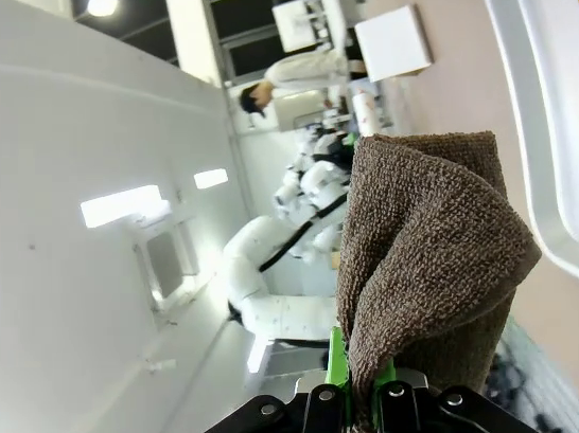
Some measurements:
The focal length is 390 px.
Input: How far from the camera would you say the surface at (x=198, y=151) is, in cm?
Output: Approximately 467.0 cm.
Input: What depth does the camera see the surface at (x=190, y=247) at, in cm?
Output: Approximately 388.2 cm.
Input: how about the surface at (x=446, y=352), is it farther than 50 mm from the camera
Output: Yes.
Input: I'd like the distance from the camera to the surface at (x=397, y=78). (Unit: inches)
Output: Approximately 32.2 in.
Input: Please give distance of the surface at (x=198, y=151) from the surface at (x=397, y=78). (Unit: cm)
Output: Approximately 411.6 cm.
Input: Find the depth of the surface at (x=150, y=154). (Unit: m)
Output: Approximately 3.492 m.
